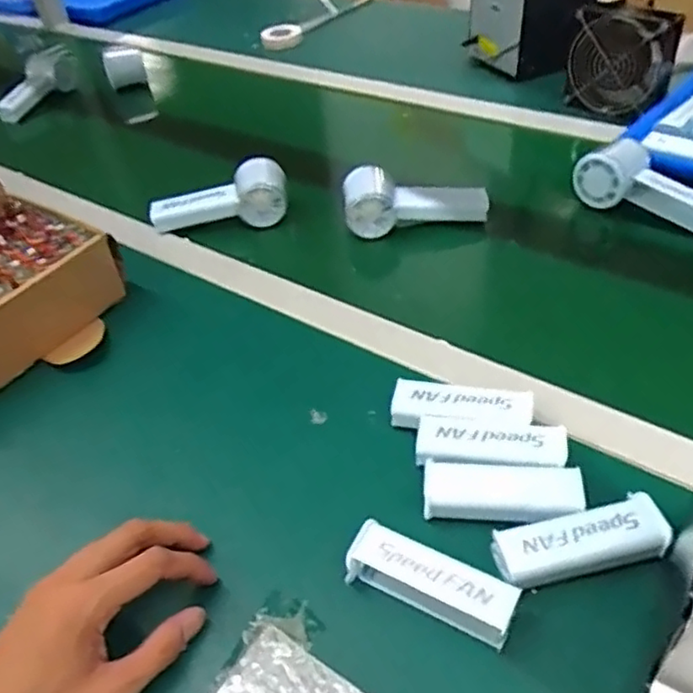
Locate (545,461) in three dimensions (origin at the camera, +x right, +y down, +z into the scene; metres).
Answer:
(0.133, 0.077, 0.446)

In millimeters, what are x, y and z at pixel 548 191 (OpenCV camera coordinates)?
(338, -259, 1114)

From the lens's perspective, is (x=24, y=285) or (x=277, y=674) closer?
(x=277, y=674)

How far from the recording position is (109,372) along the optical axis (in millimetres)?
598

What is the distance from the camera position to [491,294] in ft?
2.57

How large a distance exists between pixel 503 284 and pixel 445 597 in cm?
46.5

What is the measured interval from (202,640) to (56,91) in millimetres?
948

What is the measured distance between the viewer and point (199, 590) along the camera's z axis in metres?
0.43

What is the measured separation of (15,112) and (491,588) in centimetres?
104.3

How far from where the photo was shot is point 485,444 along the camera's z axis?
18.24 inches

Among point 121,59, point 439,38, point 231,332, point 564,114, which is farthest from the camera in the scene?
point 439,38

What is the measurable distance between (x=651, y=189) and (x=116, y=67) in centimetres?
89.2

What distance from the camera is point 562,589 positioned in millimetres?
401

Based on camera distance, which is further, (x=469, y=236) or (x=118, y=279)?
(x=469, y=236)

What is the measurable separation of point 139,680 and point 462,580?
0.630 feet

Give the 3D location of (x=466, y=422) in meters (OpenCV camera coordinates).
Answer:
(0.086, 0.054, 0.477)

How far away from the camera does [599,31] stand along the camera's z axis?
831mm

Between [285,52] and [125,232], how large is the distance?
1.955ft

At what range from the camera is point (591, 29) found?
0.80 metres

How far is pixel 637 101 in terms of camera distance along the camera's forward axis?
2.720 feet

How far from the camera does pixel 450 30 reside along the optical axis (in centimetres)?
132.4

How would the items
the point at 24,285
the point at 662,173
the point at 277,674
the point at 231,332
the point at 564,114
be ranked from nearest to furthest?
the point at 277,674, the point at 24,285, the point at 231,332, the point at 662,173, the point at 564,114

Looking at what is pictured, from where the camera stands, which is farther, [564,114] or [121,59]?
[121,59]
